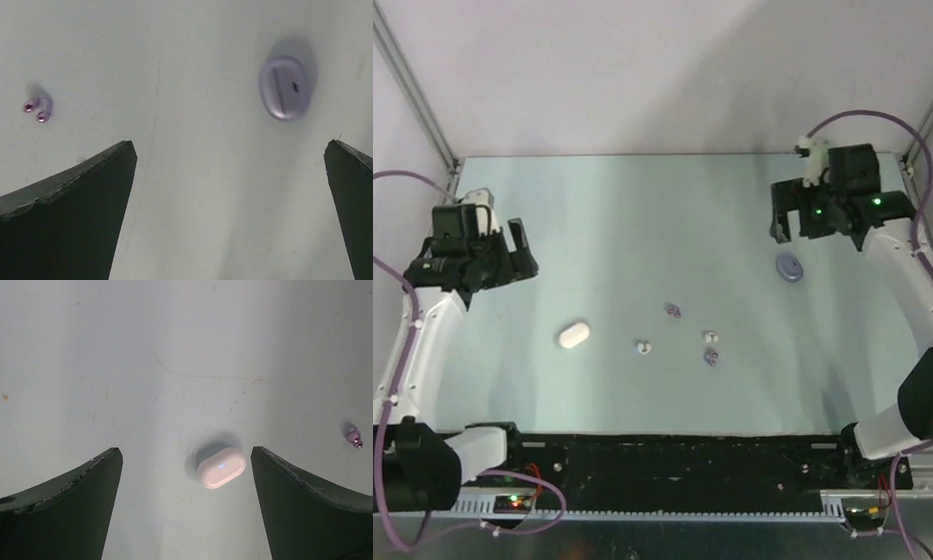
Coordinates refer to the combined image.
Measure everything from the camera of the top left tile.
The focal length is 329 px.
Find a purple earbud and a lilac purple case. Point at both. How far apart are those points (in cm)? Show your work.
Purple earbud: at (41, 115), depth ≈ 36.1 cm
Lilac purple case: at (284, 88), depth ≈ 31.6 cm
Difference in the image plane ≈ 26.3 cm
Depth difference = 36.1 - 31.6 = 4.5 cm
Straight-line distance = √(difference in the image plane² + depth difference²) = √(26.3² + 4.5²) = 26.7 cm
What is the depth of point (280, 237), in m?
0.355
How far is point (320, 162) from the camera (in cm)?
34.3
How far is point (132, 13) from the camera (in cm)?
34.7
